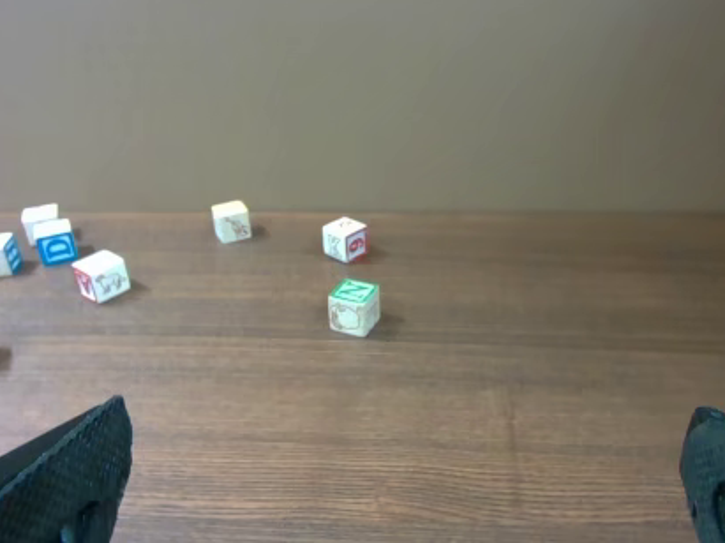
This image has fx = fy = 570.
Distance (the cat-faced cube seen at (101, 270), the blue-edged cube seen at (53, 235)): 10.3 cm
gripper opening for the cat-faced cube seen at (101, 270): 3.9 cm
